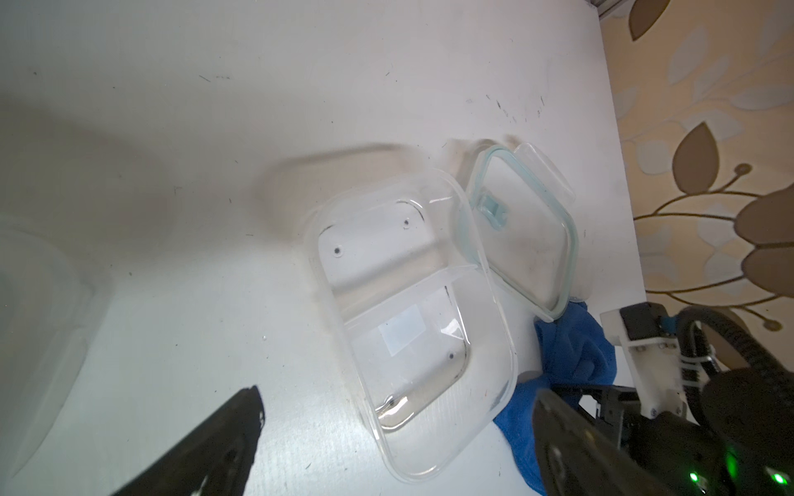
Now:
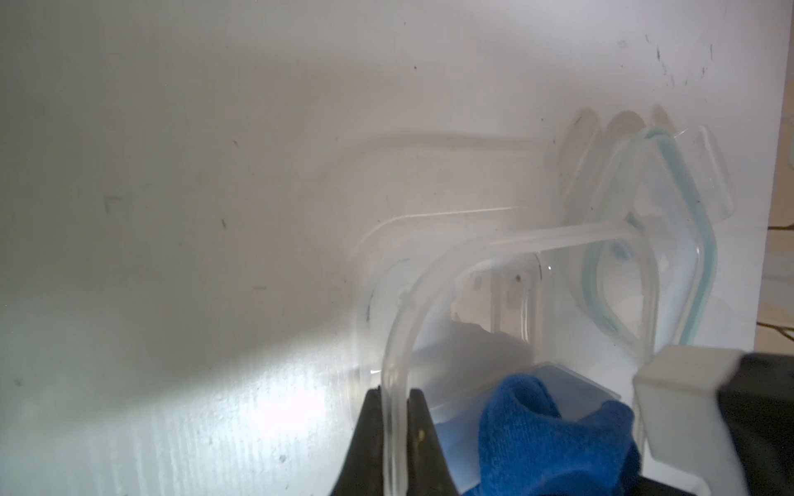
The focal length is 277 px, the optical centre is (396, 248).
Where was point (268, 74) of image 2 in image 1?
[253, 130]
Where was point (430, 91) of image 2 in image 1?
[343, 133]
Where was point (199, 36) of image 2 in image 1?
[220, 115]
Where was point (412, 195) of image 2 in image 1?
[337, 188]
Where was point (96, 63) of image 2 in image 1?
[175, 130]
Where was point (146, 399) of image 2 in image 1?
[191, 292]
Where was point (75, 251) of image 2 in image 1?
[161, 213]
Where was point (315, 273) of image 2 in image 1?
[282, 230]
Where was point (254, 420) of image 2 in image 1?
[249, 313]
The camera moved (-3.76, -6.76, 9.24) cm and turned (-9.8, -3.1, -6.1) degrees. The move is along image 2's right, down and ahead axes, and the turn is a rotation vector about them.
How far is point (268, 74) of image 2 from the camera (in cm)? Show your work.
Same point in image 1: (253, 130)
Lens distortion: small, but non-square pixels can throw off triangulation
Estimated depth ≈ 10.3 cm
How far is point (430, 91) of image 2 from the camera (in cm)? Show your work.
Same point in image 1: (343, 133)
Lens distortion: small, but non-square pixels can throw off triangulation
Estimated depth ≈ 13.2 cm
